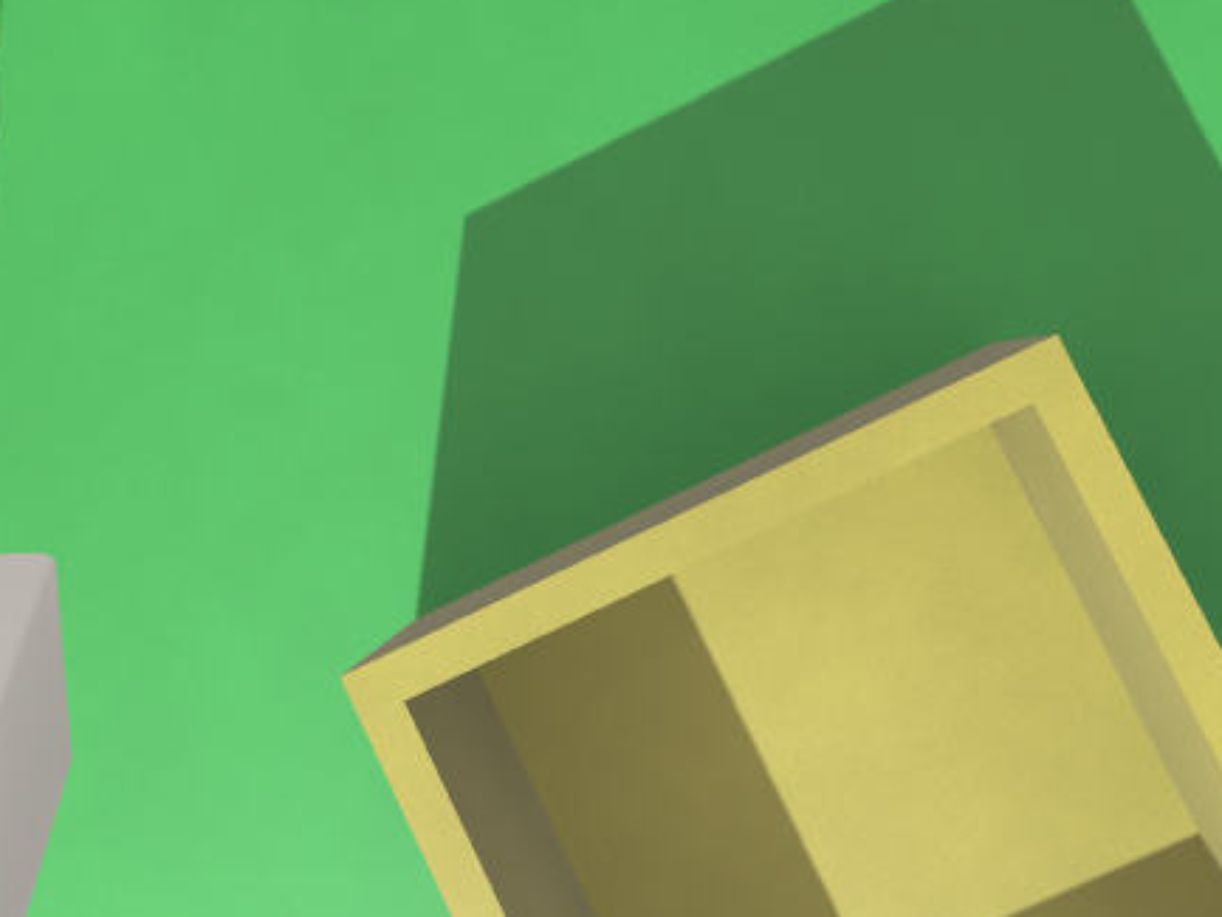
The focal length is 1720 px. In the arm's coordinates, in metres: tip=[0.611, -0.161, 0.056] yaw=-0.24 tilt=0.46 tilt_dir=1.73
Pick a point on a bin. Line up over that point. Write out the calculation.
Bin: pixel (862, 732)
Going straight down, the gripper lands at: (705, 507)
Offset right in the picture ≈ 0.024 m
Offset up in the picture ≈ -0.040 m
Picture right, in the arm's axes = (cos(yaw), sin(yaw)) = (cos(-0.24), sin(-0.24)) = (0.971, -0.238)
Picture up, in the arm's axes = (-sin(yaw), cos(yaw)) = (0.238, 0.971)
Move = offset right × picture right + offset up × picture up = 0.024 × (0.971, -0.238) + (-0.040) × (0.238, 0.971) = (0.014, -0.045) m
New position = tip + move = (0.611, -0.161) + (0.014, -0.045) = (0.625, -0.206) m
Distance to move = √(0.014² + (-0.045)²) = 0.047 m
Lined up before the move (within 0.02 m)? 0.047 ≥ 0.02, so no
